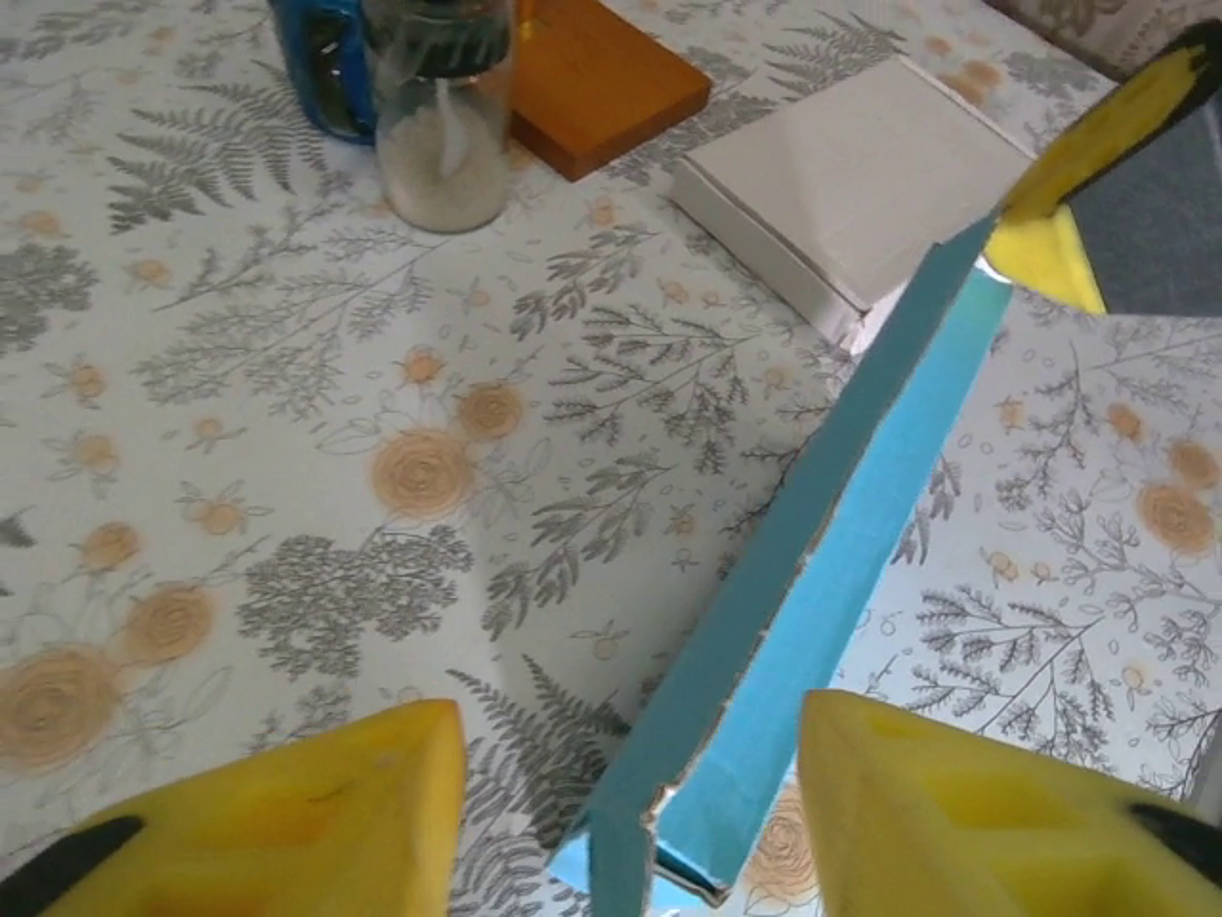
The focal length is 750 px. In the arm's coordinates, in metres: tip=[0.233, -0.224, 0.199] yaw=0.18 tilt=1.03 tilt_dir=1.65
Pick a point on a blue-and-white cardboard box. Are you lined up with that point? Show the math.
Blue-and-white cardboard box: at (694, 725)
Spot straight below the gripper: (545, 859)
Gap right in the picture ≈ 0.019 m
Gap up in the picture ≈ 0.012 m
Picture right, in the arm's axes = (cos(yaw), sin(yaw)) = (cos(0.18), sin(0.18)) = (0.984, 0.179)
Picture up, in the arm's axes = (-sin(yaw), cos(yaw)) = (-0.179, 0.984)
Move = gap right × picture right + gap up × picture up = 0.019 × (0.984, 0.179) + 0.012 × (-0.179, 0.984) = (0.017, 0.015) m
New position = tip + move = (0.233, -0.224) + (0.017, 0.015) = (0.250, -0.209) m
Distance to move = √(0.017² + 0.015²) = 0.023 m
Lined up (within 0.02 m)? 0.023 ≥ 0.02, so no
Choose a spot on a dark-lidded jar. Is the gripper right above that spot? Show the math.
Dark-lidded jar: at (443, 62)
Spot straight below the gripper: (545, 859)
Gap right in the picture ≈ -0.060 m
Gap up in the picture ≈ 0.275 m
Picture right, in the arm's axes = (cos(yaw), sin(yaw)) = (cos(0.18), sin(0.18)) = (0.984, 0.179)
Picture up, in the arm's axes = (-sin(yaw), cos(yaw)) = (-0.179, 0.984)
Move = gap right × picture right + gap up × picture up = -0.060 × (0.984, 0.179) + 0.275 × (-0.179, 0.984) = (-0.108, 0.260) m
New position = tip + move = (0.233, -0.224) + (-0.108, 0.260) = (0.125, 0.036) m
Distance to move = √((-0.108)² + 0.260²) = 0.282 m
Lined up (within 0.02 m)? 0.282 ≥ 0.02, so no
